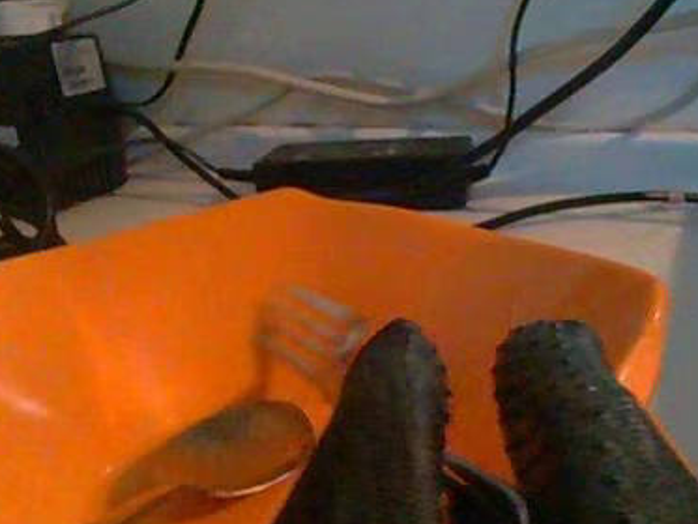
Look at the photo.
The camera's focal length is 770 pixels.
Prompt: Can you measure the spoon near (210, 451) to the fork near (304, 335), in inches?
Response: 1.9

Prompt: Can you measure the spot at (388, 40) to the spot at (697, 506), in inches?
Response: 17.3

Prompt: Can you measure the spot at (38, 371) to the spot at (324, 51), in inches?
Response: 12.6

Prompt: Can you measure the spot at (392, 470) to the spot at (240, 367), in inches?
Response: 8.1

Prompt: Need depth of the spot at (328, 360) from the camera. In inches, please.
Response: 9.7

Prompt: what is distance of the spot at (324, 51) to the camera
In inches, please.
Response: 19.4

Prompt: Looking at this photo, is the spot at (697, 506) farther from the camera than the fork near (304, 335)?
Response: No

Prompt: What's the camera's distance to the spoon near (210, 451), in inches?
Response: 9.4

